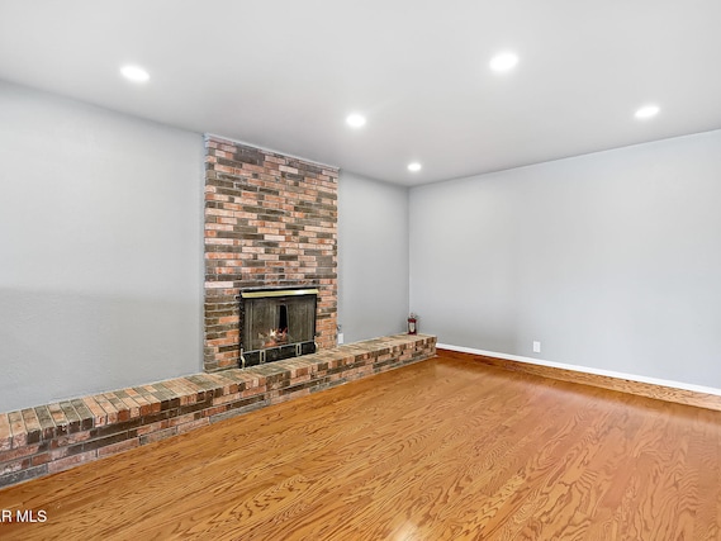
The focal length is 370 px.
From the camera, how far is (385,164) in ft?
15.0

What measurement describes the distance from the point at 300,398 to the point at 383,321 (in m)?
2.11

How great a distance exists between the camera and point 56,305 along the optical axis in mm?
2795

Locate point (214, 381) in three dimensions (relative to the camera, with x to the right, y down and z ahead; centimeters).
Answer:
(-125, 96, 320)

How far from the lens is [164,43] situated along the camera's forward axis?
84.9 inches

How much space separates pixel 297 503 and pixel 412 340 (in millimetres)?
3261

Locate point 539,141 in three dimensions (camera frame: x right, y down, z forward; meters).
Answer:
(1.80, -1.30, 3.71)

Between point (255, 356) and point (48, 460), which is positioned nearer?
point (48, 460)

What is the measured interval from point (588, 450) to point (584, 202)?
108 inches

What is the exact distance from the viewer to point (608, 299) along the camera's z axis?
13.0 feet

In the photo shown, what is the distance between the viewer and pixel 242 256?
3.81 m

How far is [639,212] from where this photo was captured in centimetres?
377

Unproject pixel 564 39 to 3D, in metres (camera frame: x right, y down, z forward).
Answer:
(1.15, -1.30, 2.09)

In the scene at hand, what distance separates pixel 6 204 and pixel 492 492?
3.66 metres

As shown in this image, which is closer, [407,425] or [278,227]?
[407,425]

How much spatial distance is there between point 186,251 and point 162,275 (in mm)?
305

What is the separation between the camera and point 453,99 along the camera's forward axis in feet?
9.25

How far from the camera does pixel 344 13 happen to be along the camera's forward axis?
1889 mm

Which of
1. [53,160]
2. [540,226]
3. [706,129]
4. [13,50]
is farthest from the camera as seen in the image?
[540,226]

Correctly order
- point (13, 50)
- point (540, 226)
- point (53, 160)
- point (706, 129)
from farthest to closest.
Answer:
point (540, 226) → point (706, 129) → point (53, 160) → point (13, 50)

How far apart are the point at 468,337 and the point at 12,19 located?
5.09m

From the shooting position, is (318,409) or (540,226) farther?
(540,226)

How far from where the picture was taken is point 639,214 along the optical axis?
3775 mm
